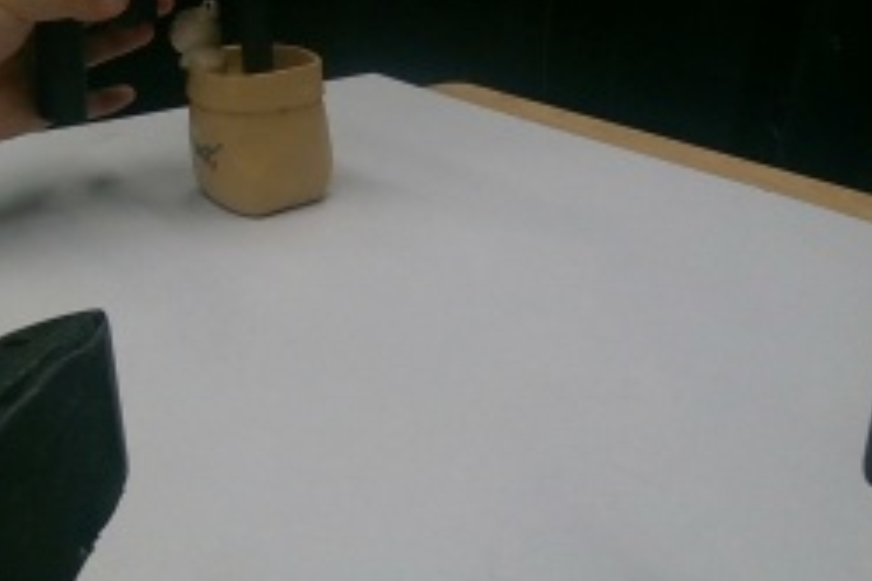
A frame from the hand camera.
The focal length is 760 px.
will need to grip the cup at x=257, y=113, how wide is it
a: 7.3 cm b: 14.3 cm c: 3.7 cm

a: 7.3 cm

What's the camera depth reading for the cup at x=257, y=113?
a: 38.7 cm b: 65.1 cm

a: 38.7 cm

